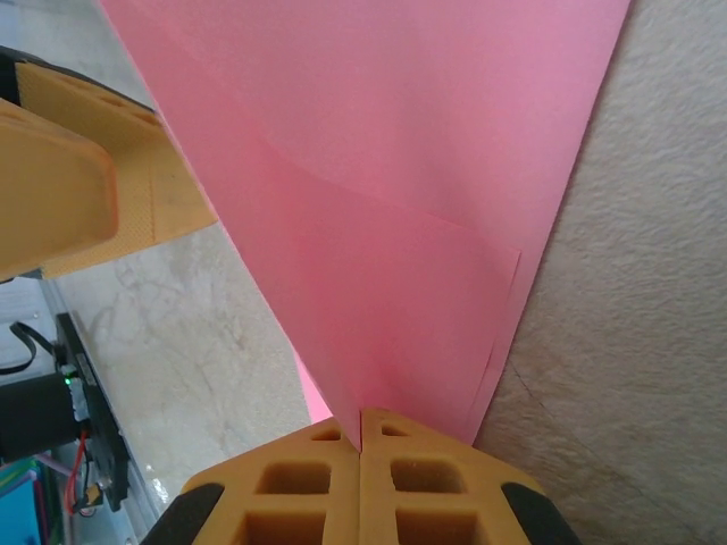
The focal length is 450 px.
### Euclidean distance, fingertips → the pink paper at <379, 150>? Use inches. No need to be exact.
2 inches

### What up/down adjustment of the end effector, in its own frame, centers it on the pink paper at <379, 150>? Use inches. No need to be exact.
2 inches up

